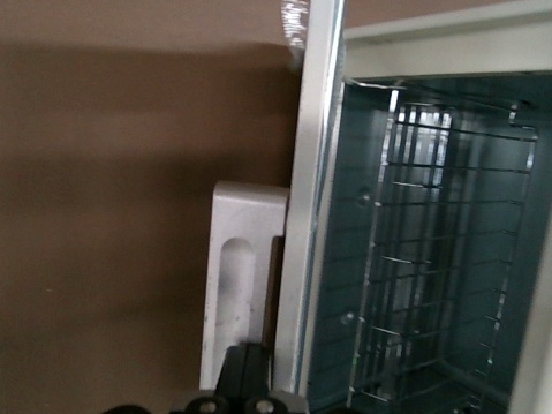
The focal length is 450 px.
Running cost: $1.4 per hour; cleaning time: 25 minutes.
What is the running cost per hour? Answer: The running cost is $1.4 per hour.
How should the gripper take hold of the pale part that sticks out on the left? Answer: Grip it firmly and pull gently.
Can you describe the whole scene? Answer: A plain brown surface fills the left side, with a pale handle attached to a silvery upright edge in the middle. On the right is a dark blue-green compartment with a wire rack inside and a cream frame around it. Part of a black gripper shows at the bottom.
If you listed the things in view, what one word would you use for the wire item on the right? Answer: Rack
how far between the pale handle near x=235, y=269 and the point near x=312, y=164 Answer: About 50 mm, straight-line.
